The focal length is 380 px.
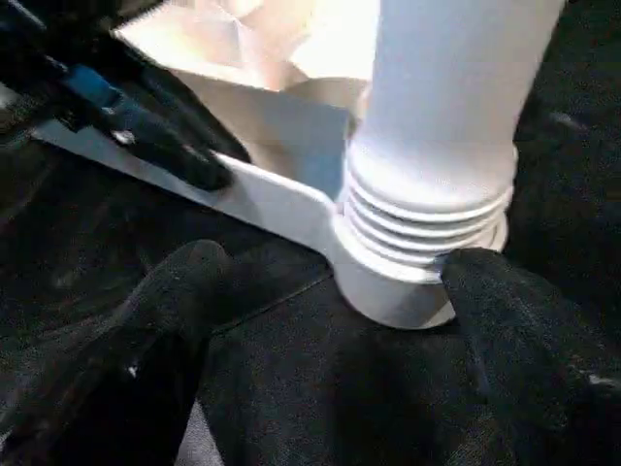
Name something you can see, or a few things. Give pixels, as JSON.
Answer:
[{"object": "socket", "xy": [387, 282]}]

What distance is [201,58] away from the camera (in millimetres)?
266

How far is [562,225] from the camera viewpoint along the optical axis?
156 millimetres

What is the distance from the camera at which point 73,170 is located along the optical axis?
20.1 cm

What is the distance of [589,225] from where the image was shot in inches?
6.12

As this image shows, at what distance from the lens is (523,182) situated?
17.5 centimetres

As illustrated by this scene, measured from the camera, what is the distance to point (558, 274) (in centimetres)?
14.1

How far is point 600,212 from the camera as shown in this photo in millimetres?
159
